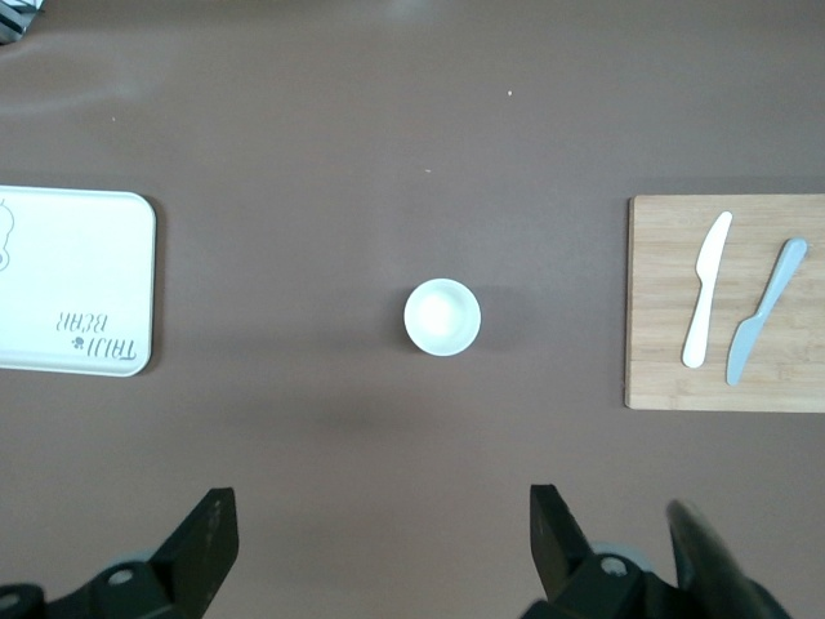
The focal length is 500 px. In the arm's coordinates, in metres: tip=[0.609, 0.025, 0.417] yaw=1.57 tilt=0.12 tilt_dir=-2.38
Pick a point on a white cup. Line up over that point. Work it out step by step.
White cup: at (442, 312)
Going straight down, the gripper lands at: (432, 351)
Offset right in the image: about 0.014 m
Offset up in the image: about 0.047 m
Image right, in the arm's axes = (cos(yaw), sin(yaw)) = (cos(1.57), sin(1.57)) = (0.001, 1.000)
Image up, in the arm's axes = (-sin(yaw), cos(yaw)) = (-1.000, 0.001)
Move = offset right * image right + offset up * image up = 0.014 * (0.001, 1.000) + 0.047 * (-1.000, 0.001) = (-0.047, 0.014) m
Goal = tip + move = (0.609, 0.025) + (-0.047, 0.014) = (0.562, 0.039) m
Distance to move = sqrt((-0.047)^2 + 0.014^2) = 0.049 m
Lined up before moving (within 0.02 m)? 0.049 >= 0.02, so no
